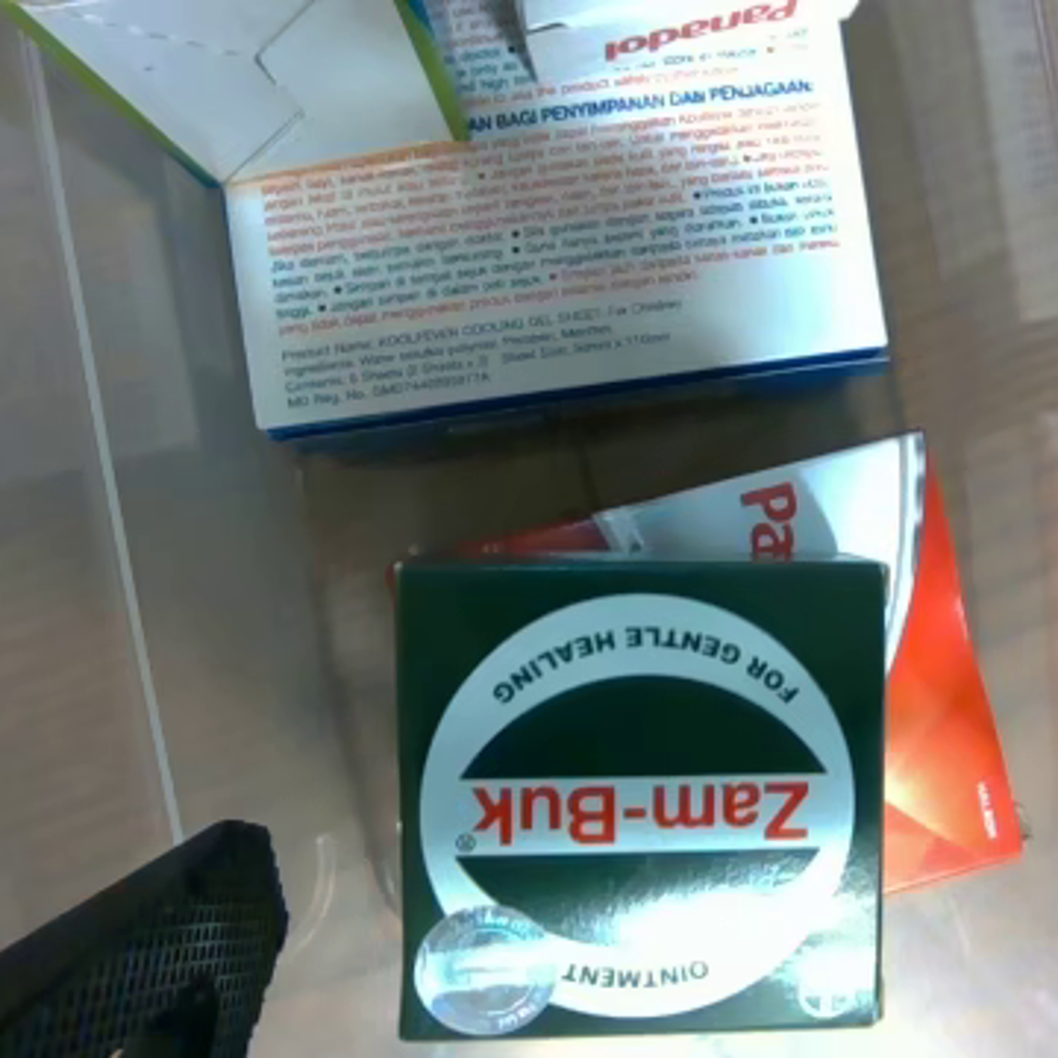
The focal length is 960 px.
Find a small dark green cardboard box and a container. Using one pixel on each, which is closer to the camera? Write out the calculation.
Small dark green cardboard box: at (639, 706), depth ≈ 12.2 cm
Container: at (119, 562), depth ≈ 17.4 cm
Depths: 12.2 < 17.4
Answer: small dark green cardboard box
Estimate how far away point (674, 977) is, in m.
0.123
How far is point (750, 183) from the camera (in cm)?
14.8
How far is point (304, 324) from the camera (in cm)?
14.4
